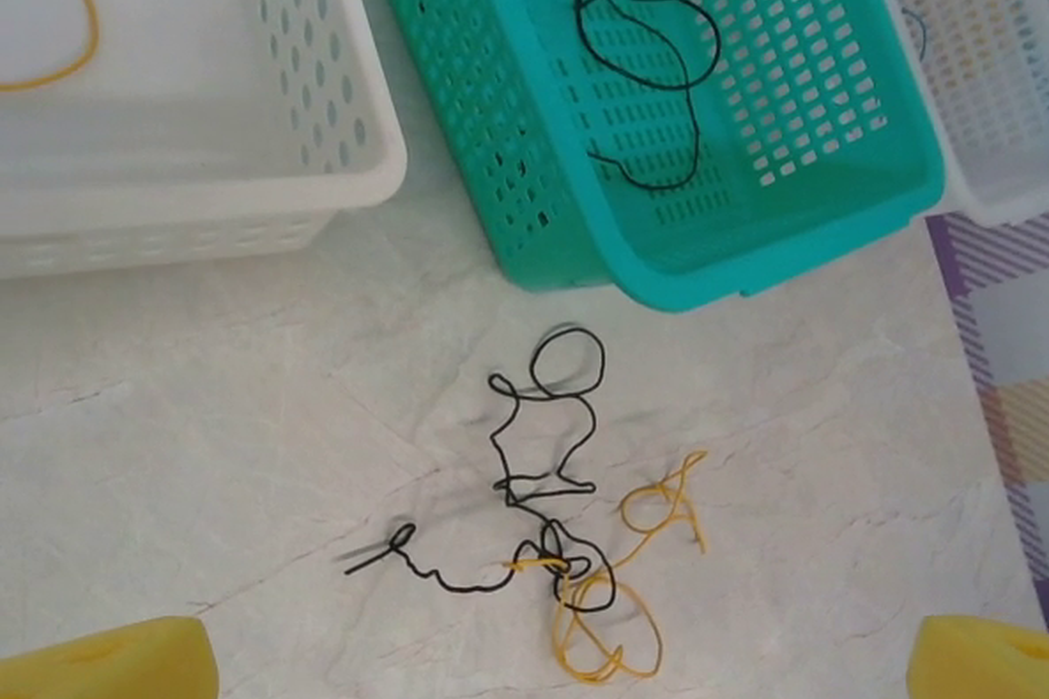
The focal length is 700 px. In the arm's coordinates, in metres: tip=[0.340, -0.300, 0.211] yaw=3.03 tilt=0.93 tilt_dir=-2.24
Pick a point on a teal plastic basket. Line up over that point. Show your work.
Teal plastic basket: at (796, 142)
Where the gripper would land: (247, 624)
Offset right in the picture ≈ 0.259 m
Offset up in the picture ≈ 0.265 m
Picture right, in the arm's axes = (cos(yaw), sin(yaw)) = (cos(3.03), sin(3.03)) = (-0.994, 0.111)
Picture up, in the arm's axes = (-sin(yaw), cos(yaw)) = (-0.111, -0.994)
Move = offset right × picture right + offset up × picture up = 0.259 × (-0.994, 0.111) + 0.265 × (-0.111, -0.994) = (-0.287, -0.235) m
Target = tip + move = (0.340, -0.300) + (-0.287, -0.235) = (0.053, -0.535) m
Distance to move = √((-0.287)² + (-0.235)²) = 0.371 m
Lined up already (within 0.02 m)? 0.371 ≥ 0.02, so no
